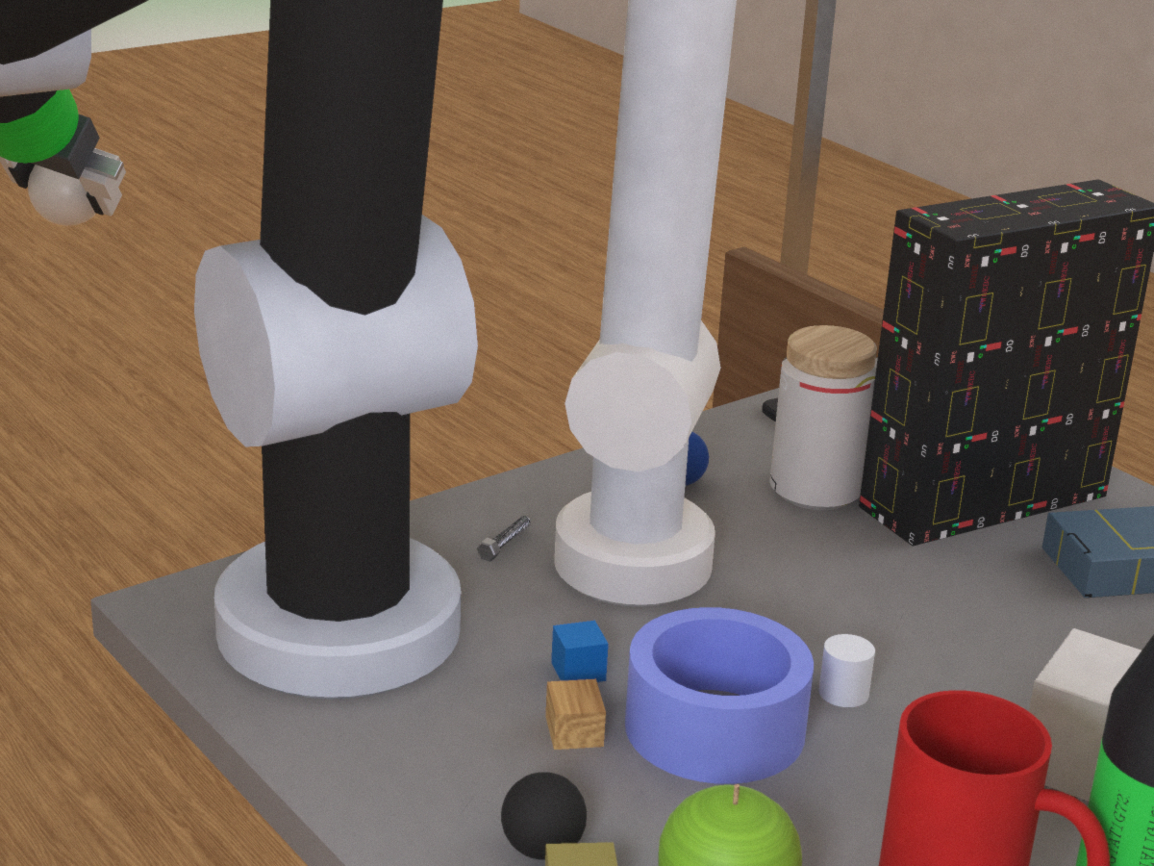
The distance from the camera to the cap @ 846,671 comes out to 103.2 cm.
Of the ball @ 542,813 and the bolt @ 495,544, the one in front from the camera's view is the ball.
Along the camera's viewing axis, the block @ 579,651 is 104.2 cm out.
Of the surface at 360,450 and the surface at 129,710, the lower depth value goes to the surface at 360,450.
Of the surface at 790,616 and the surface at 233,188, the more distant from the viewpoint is the surface at 233,188.
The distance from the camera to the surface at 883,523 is 123.9 cm.
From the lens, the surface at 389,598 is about 104.9 cm away.
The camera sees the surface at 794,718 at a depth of 97.7 cm.
